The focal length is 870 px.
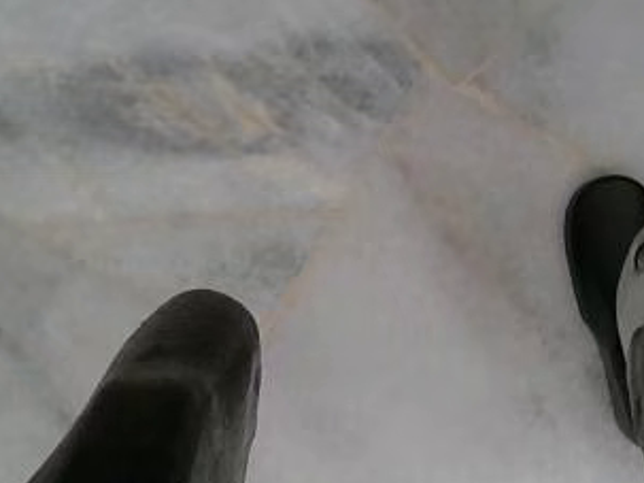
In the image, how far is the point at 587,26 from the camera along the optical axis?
58.9cm

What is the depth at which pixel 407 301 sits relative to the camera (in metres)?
0.625

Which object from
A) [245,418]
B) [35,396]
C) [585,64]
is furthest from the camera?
[35,396]

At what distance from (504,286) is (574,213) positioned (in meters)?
0.070

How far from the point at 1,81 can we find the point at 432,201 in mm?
332

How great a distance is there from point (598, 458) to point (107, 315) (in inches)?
14.89

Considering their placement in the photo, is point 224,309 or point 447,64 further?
point 447,64

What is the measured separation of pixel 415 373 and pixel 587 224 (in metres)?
0.162

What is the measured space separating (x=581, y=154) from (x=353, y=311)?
195 mm

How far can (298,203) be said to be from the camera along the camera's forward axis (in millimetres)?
634

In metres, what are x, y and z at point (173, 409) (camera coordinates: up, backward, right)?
(-0.014, -0.072, -0.012)

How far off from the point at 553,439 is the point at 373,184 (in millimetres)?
225

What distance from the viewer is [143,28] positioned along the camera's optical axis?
2.124ft

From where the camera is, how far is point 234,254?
0.646m

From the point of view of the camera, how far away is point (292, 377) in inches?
25.41

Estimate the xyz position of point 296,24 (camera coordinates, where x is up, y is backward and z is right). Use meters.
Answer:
(0.152, -0.626, -0.017)

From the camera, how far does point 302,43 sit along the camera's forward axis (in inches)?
24.64

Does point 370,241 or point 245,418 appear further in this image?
point 370,241

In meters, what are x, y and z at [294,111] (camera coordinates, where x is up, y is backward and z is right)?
(0.092, -0.630, -0.019)

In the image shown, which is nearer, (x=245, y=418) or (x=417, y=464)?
(x=245, y=418)

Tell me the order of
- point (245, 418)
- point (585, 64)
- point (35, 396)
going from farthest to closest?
point (35, 396)
point (585, 64)
point (245, 418)

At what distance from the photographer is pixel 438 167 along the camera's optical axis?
0.613 meters

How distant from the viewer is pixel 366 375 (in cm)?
63.5
